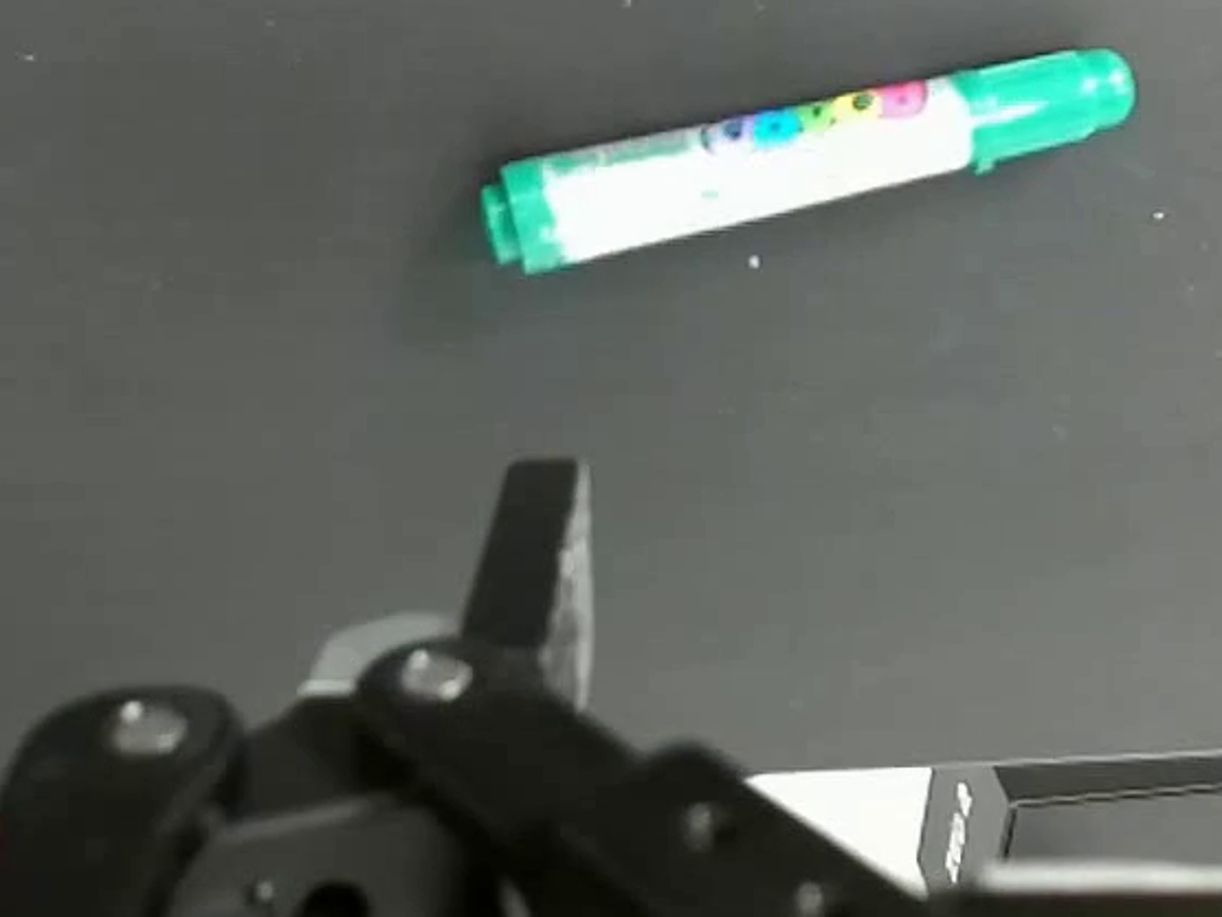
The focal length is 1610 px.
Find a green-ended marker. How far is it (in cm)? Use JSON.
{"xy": [596, 201], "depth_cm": 28.1}
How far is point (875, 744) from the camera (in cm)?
37.2
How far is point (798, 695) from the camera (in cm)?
36.0
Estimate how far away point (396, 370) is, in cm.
30.1
